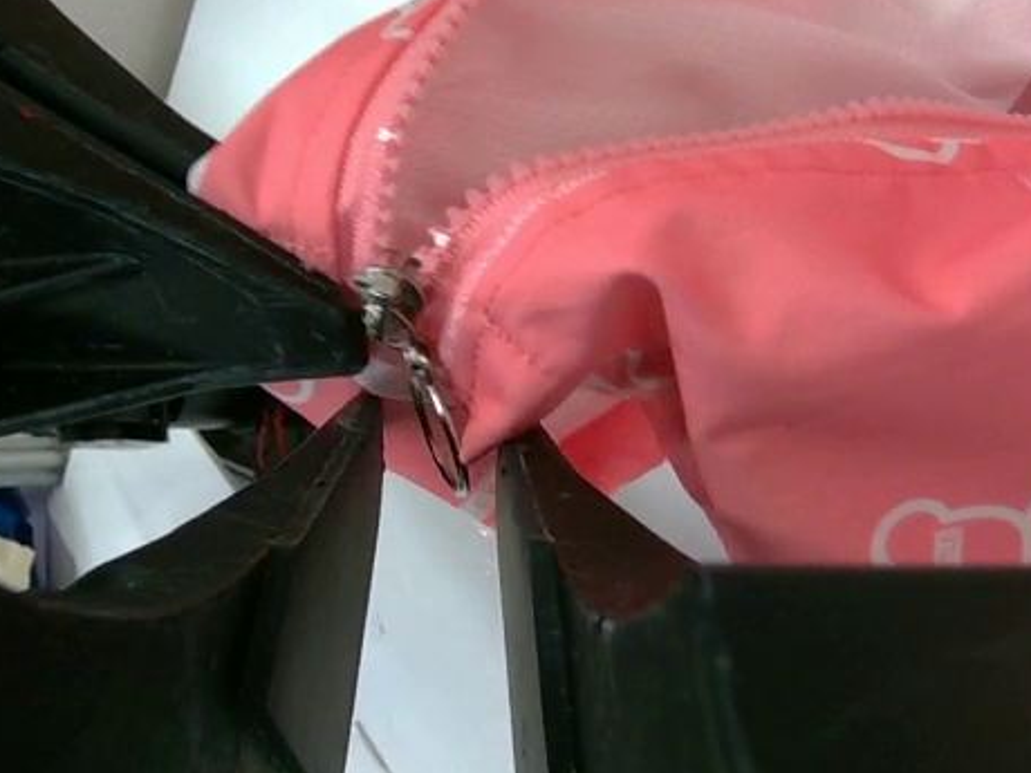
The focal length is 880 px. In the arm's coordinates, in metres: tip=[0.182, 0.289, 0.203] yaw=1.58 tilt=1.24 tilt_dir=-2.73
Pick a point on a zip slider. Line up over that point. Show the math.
Zip slider: pixel (393, 299)
Spot straight below the gripper: (435, 417)
Gap right in the image ≈ 0.017 m (measured in the arm's xy plane; from this camera angle, the point appears left of the landing spot)
Gap up in the image ≈ 0.015 m
Image right, in the arm's axes = (cos(yaw), sin(yaw)) = (cos(1.58), sin(1.58)) = (-0.009, 1.000)
Image up, in the arm's axes = (-sin(yaw), cos(yaw)) = (-1.000, -0.009)
Move = gap right × image right + gap up × image up = 0.017 × (-0.009, 1.000) + 0.015 × (-1.000, -0.009) = (-0.015, 0.017) m
New position = tip + move = (0.182, 0.289) + (-0.015, 0.017) = (0.167, 0.306) m
Length of the move = √((-0.015)² + 0.017²) = 0.023 m
Lined up before the move (within 0.02 m)? 0.023 ≥ 0.02, so no
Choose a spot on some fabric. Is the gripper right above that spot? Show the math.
Fabric: pixel (760, 171)
Spot straight below the gripper: (435, 417)
Gap right in the image ≈ 0.055 m
Gap up in the image ≈ 0.031 m
Image right, in the arm's axes = (cos(yaw), sin(yaw)) = (cos(1.58), sin(1.58)) = (-0.009, 1.000)
Image up, in the arm's axes = (-sin(yaw), cos(yaw)) = (-1.000, -0.009)
Move = gap right × image right + gap up × image up = 0.055 × (-0.009, 1.000) + 0.031 × (-1.000, -0.009) = (-0.031, 0.055) m
New position = tip + move = (0.182, 0.289) + (-0.031, 0.055) = (0.151, 0.344) m
Length of the move = √((-0.031)² + 0.055²) = 0.063 m
Lined up (within 0.02 m)? 0.063 ≥ 0.02, so no
